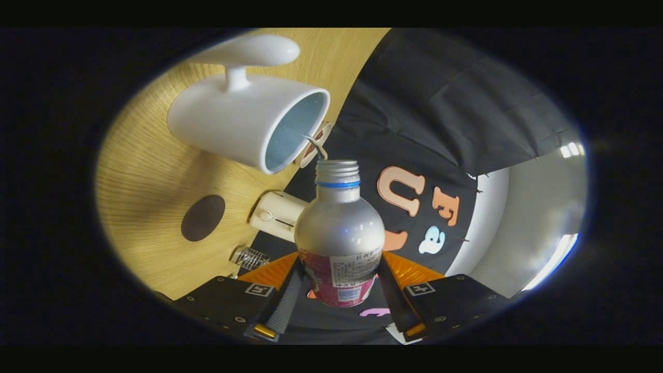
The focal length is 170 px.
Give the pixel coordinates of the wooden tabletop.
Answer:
[140,181]

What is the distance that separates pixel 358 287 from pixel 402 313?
5.4 cm

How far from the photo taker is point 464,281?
6.5 centimetres

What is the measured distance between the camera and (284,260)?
119mm

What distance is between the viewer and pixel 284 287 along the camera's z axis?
0.270ft

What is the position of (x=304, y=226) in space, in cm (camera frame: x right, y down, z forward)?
(-2.1, 2.4, 10.6)

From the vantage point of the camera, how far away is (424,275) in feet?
0.294

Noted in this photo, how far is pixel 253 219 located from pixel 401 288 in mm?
395

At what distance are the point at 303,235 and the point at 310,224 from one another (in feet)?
0.036

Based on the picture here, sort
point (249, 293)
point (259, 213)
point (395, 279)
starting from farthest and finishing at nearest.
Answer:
point (259, 213), point (395, 279), point (249, 293)

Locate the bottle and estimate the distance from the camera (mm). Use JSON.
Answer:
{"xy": [339, 233], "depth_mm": 96}

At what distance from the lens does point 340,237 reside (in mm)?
96

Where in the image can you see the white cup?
[243, 122]

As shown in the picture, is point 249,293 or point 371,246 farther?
point 371,246

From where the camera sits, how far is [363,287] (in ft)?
0.388

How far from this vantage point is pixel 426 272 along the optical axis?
92mm

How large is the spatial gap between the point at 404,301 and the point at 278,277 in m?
0.078

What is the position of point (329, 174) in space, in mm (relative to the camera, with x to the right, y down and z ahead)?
(-4, -13, 99)

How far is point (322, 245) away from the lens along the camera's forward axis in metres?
0.098

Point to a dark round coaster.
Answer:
[203,218]

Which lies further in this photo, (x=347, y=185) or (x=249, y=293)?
(x=347, y=185)
